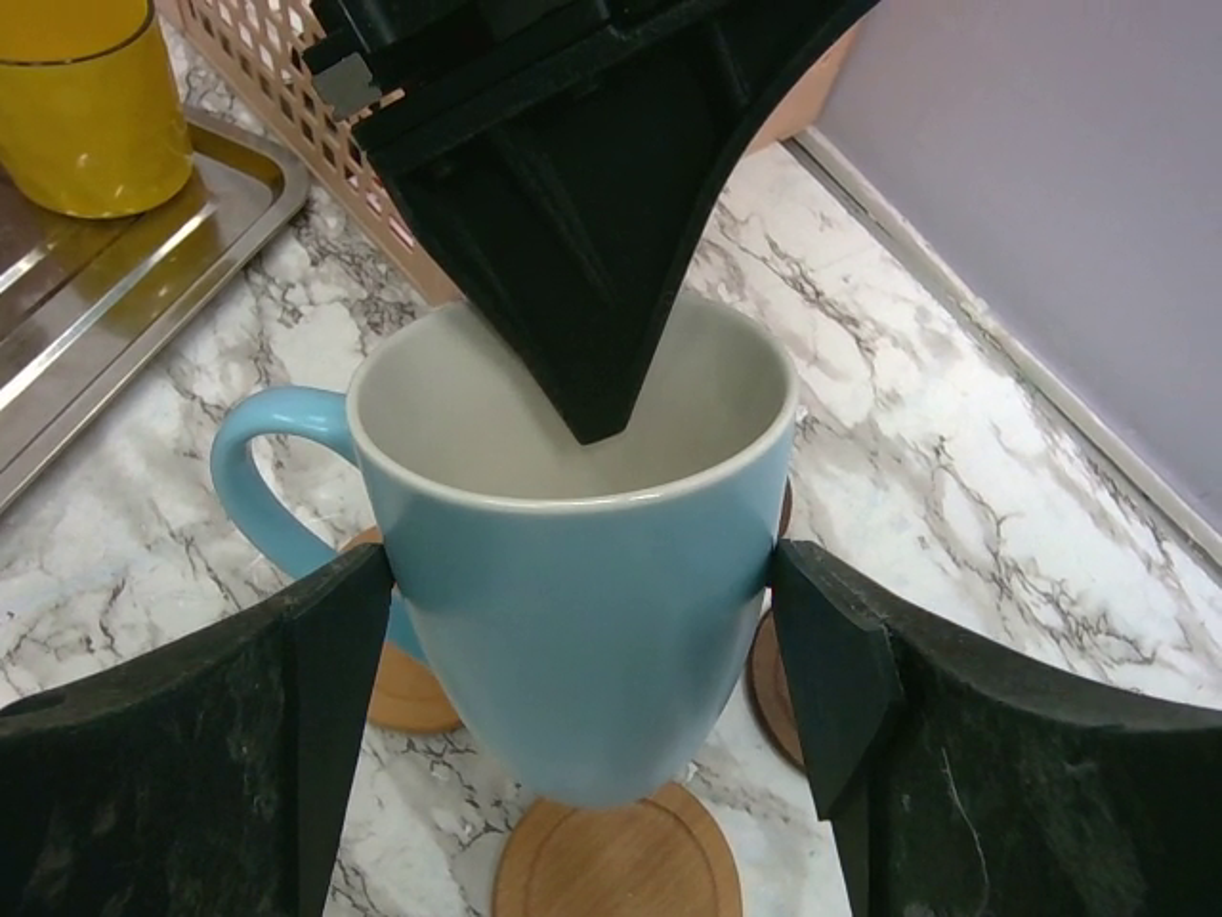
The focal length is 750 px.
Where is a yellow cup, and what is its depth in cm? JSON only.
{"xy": [77, 96], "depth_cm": 31.6}
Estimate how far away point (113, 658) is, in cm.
27.6
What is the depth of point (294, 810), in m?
0.101
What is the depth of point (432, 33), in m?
0.116
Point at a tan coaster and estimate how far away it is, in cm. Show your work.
Location: (621, 864)
Edge pixels: (503, 850), (730, 850)
Size in the image = 730 - 503 = 227 px
Actual size ~ 8.4 cm
Distance = focal length * actual size / size in the image = 750 * 8.4 / 227 = 27.8 cm
